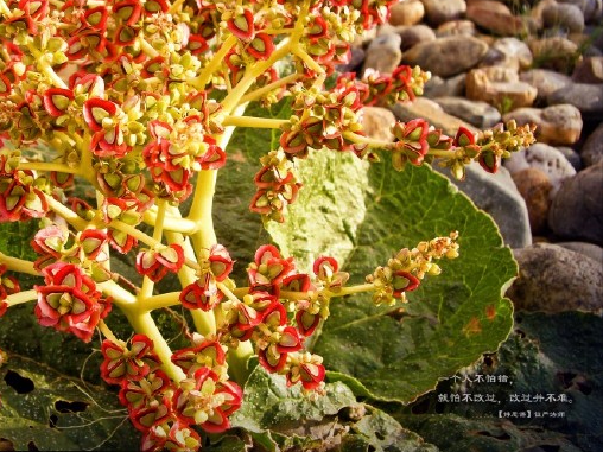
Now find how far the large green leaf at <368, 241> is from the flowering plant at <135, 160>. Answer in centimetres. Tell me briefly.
About 21.7cm apart.

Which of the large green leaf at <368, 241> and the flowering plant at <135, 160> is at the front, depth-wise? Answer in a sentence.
I'd say the flowering plant.

